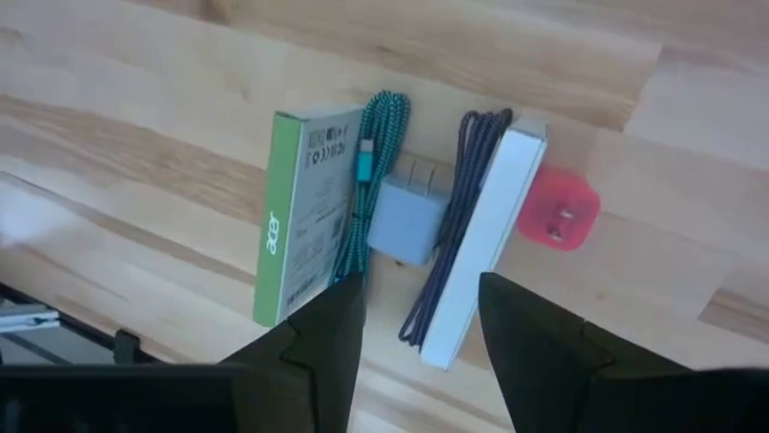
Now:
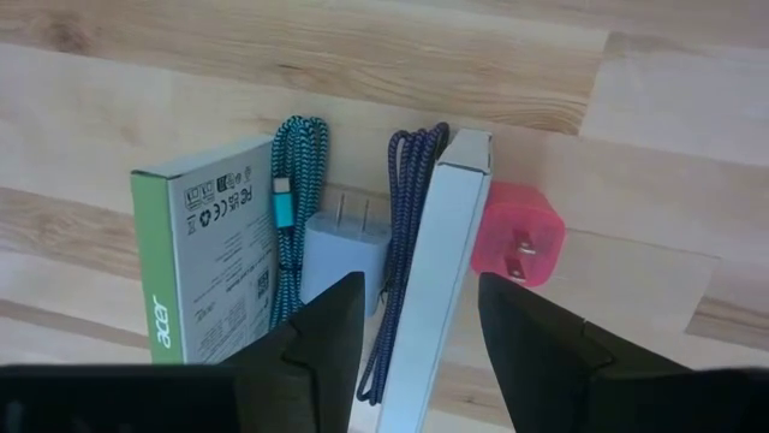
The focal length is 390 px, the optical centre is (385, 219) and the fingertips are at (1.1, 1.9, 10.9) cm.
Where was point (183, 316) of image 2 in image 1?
[289, 231]
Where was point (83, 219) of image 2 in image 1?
[193, 159]
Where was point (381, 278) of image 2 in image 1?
[437, 233]
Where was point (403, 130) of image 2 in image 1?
[474, 110]
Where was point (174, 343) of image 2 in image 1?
[279, 251]
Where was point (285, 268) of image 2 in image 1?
[357, 216]
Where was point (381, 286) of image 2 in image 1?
[435, 241]
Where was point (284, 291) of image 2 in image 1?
[352, 236]
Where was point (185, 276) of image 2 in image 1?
[297, 199]
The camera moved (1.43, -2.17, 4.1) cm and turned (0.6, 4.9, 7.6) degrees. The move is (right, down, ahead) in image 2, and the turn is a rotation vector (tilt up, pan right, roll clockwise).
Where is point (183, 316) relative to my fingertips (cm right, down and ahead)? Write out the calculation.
Same point in image 1: (289, 231)
Lens distortion: small
Without the rotation = (289, 231) rotated by (-0.6, -4.9, -7.6) degrees = (256, 251)
Disparity in x = 256 - 183 = 73 px
Pixels from centre = 256 - 385 = -129 px
Depth = (focal length * move right - pixels from centre * move ahead) / disparity = (390 * 1.43 - (-129) * 4.1) / 73 = (557.7 - (-528.9)) / 73 = 1086.6 / 73 = 14.9 cm
Right of the camera = (x - centre x) * depth / focal length = (183 - 385) * 14.9 / 390 = -7.7 cm
Down from the camera = (y - centre y) * depth / focal length = (316 - 219) * 14.9 / 390 = 3.7 cm
From the fingertips = (right, down, depth) - fingertips = (-7.7, 3.7, 14.9) - (1.1, 1.9, 10.9) = (-8.8, 1.8, 4.0) cm
Between the fingers? no
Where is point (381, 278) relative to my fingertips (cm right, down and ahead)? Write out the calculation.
Same point in image 1: (437, 233)
Lens distortion: small
Without the rotation = (437, 233) rotated by (-0.6, -4.9, -7.6) degrees = (405, 232)
Disparity in y = 232 - 278 = -46 px
Pixels from centre = 232 - 219 = 13 px
Depth = (focal length * move down - pixels from centre * move ahead) / disparity = (390 * (-2.17) - 13 * 4.1) / (-46) = (-846.3 - 53.3) / (-46) = -899.6 / (-46) = 19.6 cm
Right of the camera = (x - centre x) * depth / focal length = (381 - 385) * 19.6 / 390 = -0.2 cm
Down from the camera = (y - centre y) * depth / focal length = (278 - 219) * 19.6 / 390 = 3.0 cm
From the fingertips = (right, down, depth) - fingertips = (-0.2, 3.0, 19.6) - (1.1, 1.9, 10.9) = (-1.3, 1.1, 8.7) cm
Between the fingers? no
